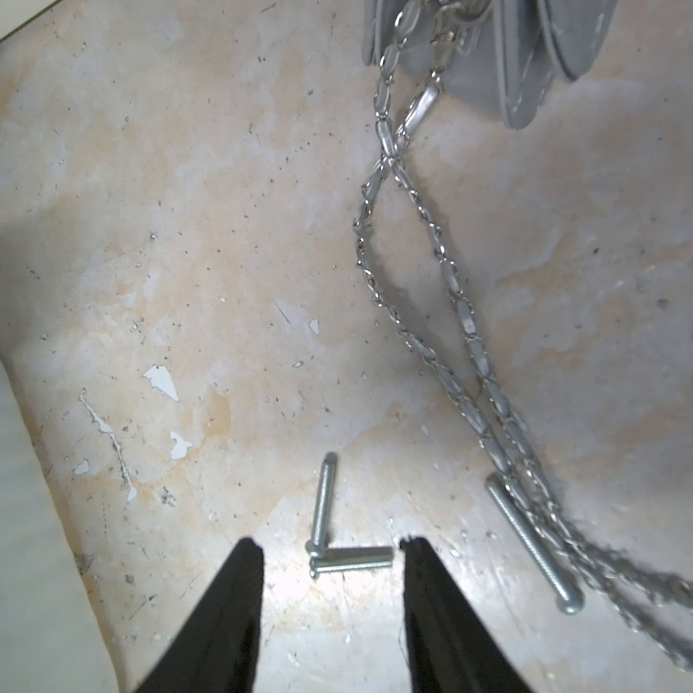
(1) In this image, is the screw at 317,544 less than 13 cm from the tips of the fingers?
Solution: Yes.
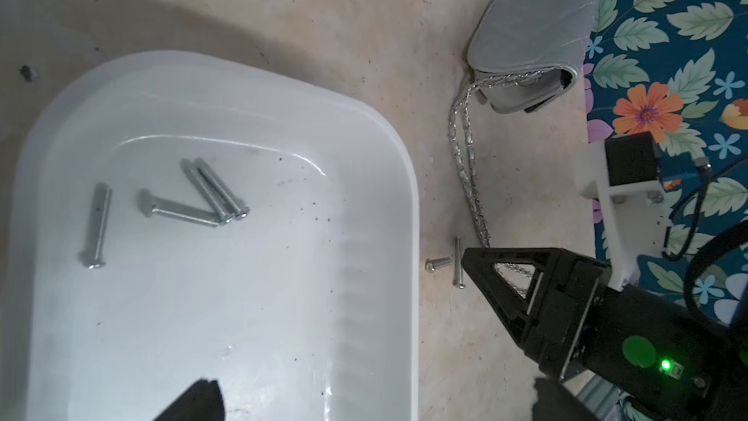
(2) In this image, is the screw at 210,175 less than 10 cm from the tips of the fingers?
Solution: No.
